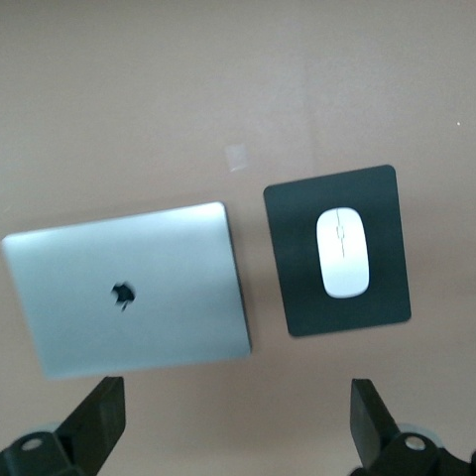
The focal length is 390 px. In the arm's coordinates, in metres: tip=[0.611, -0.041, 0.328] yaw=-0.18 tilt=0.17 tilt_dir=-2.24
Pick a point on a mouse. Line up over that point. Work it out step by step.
Mouse: pixel (342, 247)
Going straight down, the gripper lands at: (275, 228)
Error right in the picture: about 0.083 m
Error up in the picture: about -0.021 m
Picture right, in the arm's axes = (cos(yaw), sin(yaw)) = (cos(-0.18), sin(-0.18)) = (0.984, -0.179)
Picture up, in the arm's axes = (-sin(yaw), cos(yaw)) = (0.179, 0.984)
Move = error right * picture right + error up * picture up = 0.083 * (0.984, -0.179) + (-0.021) * (0.179, 0.984) = (0.078, -0.036) m
New position = tip + move = (0.611, -0.041) + (0.078, -0.036) = (0.689, -0.077) m
Distance to move = sqrt(0.078^2 + (-0.036)^2) = 0.086 m
Lined up to begin with (within 0.02 m)? 0.086 >= 0.02, so no
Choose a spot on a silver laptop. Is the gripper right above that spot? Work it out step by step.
Silver laptop: pixel (128, 293)
Going straight down, the gripper lands at: (275, 228)
Error right in the picture: about -0.196 m
Error up in the picture: about -0.083 m
Picture right, in the arm's axes = (cos(yaw), sin(yaw)) = (cos(-0.18), sin(-0.18)) = (0.984, -0.179)
Picture up, in the arm's axes = (-sin(yaw), cos(yaw)) = (0.179, 0.984)
Move = error right * picture right + error up * picture up = -0.196 * (0.984, -0.179) + (-0.083) * (0.179, 0.984) = (-0.208, -0.047) m
New position = tip + move = (0.611, -0.041) + (-0.208, -0.047) = (0.403, -0.088) m
Distance to move = sqrt((-0.208)^2 + (-0.047)^2) = 0.213 m
Lined up (within 0.02 m)? 0.213 >= 0.02, so no
